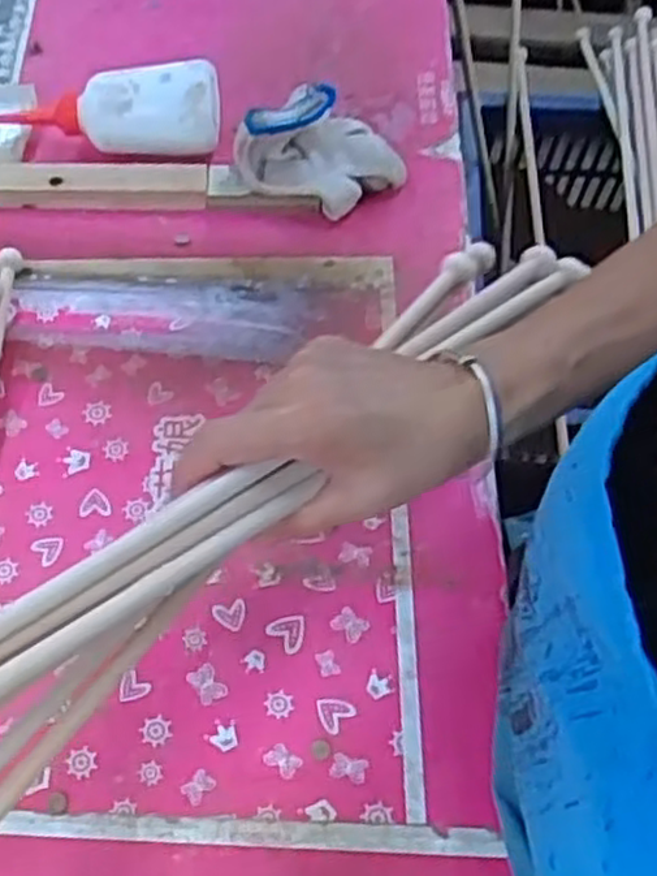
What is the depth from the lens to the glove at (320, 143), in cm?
63.9
